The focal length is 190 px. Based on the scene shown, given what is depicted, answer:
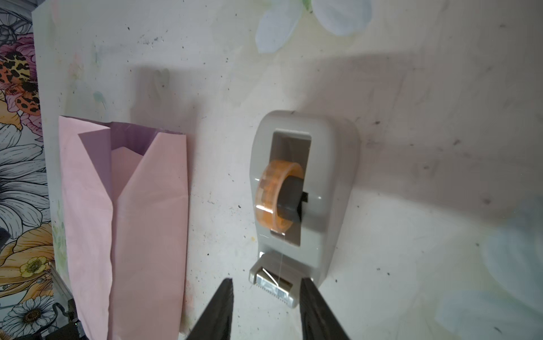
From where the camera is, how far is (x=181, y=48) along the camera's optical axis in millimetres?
212

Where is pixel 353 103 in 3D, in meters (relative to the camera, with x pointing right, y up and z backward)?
(0.059, 0.049, -0.129)

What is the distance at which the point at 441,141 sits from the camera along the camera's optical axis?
10.8 cm

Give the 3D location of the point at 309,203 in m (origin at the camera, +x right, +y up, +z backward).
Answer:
(0.023, -0.012, -0.102)

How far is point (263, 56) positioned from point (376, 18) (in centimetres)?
8.3

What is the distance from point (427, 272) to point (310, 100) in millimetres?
131

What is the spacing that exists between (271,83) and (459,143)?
129 mm

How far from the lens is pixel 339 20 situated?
0.129 metres

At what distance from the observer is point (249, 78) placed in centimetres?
17.0

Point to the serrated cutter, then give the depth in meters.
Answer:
(273, 287), 0.125 meters

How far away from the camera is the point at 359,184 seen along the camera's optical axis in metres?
0.132

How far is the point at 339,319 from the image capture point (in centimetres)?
14.9

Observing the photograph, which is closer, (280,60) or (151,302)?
(280,60)

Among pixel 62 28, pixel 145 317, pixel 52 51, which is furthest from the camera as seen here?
pixel 52 51

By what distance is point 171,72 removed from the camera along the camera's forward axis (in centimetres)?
22.6

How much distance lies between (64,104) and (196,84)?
443mm

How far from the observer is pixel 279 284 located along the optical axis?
12.5cm

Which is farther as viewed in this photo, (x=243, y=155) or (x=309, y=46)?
(x=243, y=155)
